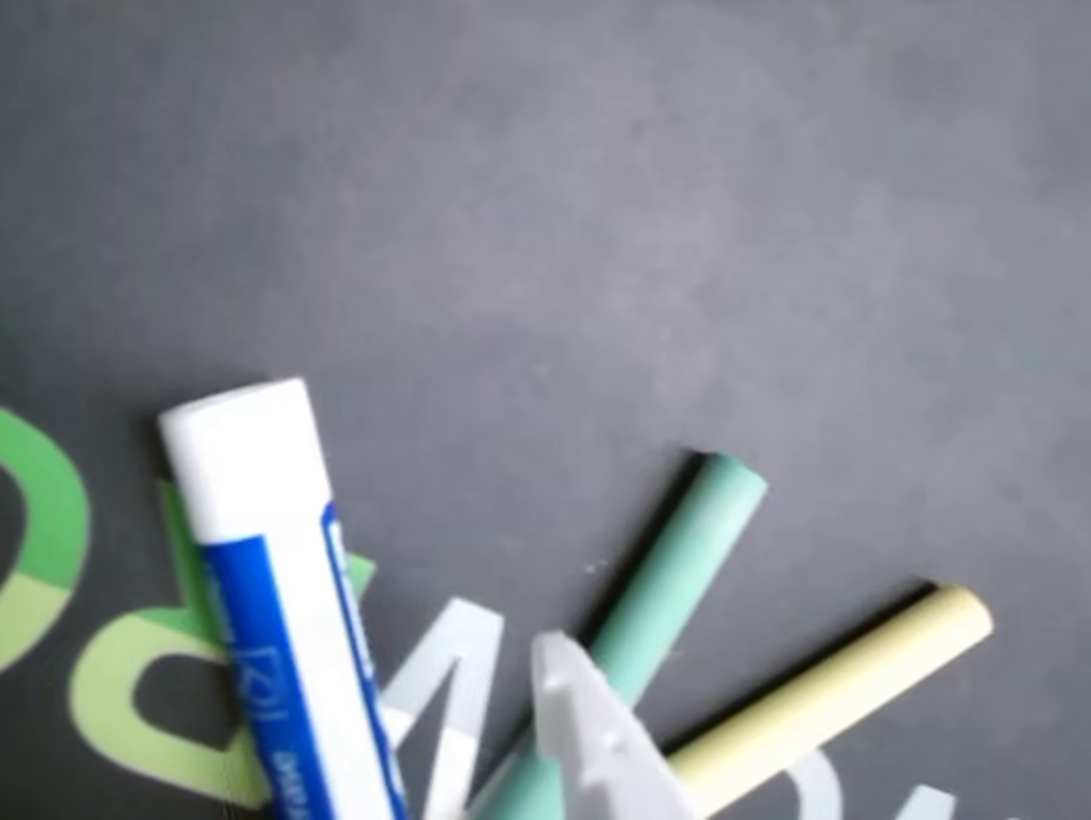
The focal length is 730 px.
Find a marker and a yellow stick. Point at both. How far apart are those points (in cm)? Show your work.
Marker: at (245, 450), depth ≈ 9.0 cm
Yellow stick: at (727, 762), depth ≈ 11.6 cm
Offset in the image plane ≈ 8.6 cm
Depth offset = 11.6 - 9.0 = 2.6 cm
Straight-line distance = sqrt(offset in the image plane^2 + depth offset^2) = sqrt(8.6^2 + 2.6^2) = 9.0 cm
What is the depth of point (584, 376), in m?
0.119
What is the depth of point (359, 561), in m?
0.111
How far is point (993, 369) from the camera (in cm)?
13.5
